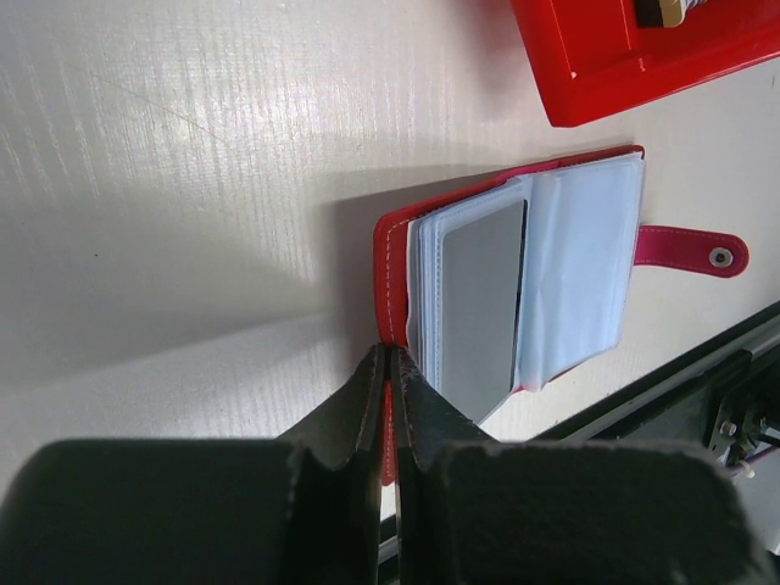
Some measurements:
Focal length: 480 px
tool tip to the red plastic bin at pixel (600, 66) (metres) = 0.103
